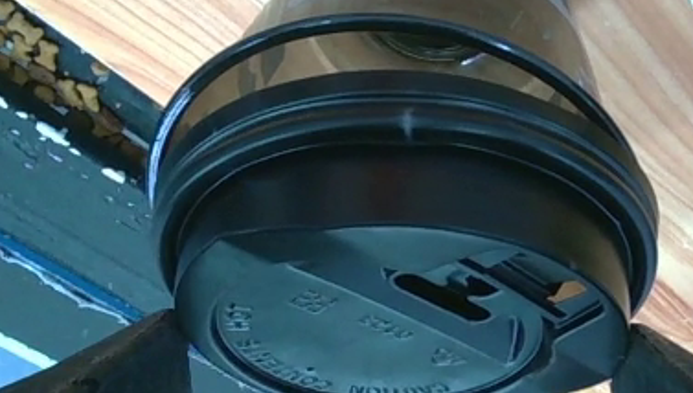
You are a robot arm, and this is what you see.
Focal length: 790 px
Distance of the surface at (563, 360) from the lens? The camera is 0.131 metres from the surface at (563, 360).
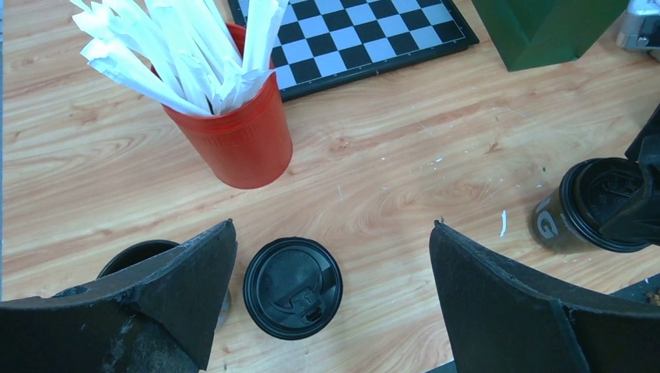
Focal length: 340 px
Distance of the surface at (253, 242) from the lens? The camera is 0.385 metres from the surface at (253, 242).
